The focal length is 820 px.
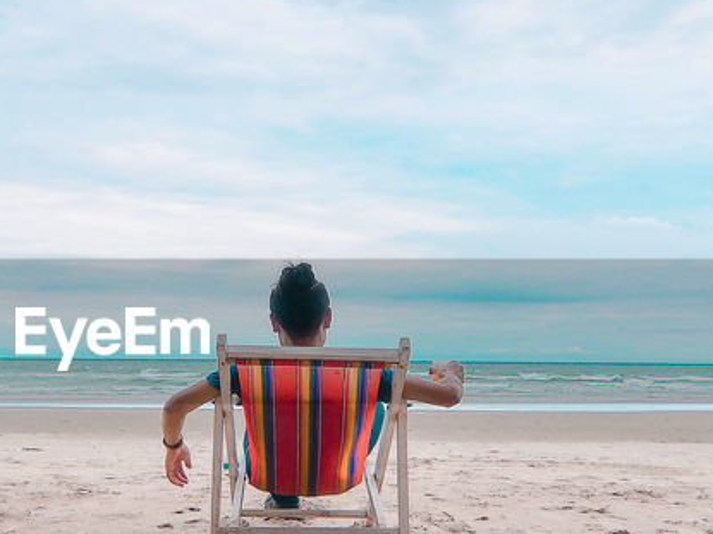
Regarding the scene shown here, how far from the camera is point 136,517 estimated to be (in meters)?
4.76

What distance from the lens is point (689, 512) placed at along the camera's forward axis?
17.4 ft

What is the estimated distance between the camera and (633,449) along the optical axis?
9.36 metres

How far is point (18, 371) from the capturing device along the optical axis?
30954 millimetres

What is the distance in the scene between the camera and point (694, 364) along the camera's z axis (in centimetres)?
4257

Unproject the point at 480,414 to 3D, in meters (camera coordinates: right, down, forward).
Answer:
(2.04, 2.66, 14.15)

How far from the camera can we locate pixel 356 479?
3949mm

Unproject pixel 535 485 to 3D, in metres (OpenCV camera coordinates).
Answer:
(1.33, 1.72, 6.28)

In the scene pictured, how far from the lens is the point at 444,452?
8.44m

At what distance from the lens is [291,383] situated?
375cm

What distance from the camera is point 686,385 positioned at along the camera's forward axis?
1011 inches

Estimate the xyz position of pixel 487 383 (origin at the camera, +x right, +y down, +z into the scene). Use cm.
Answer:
(404, 398, 2661)
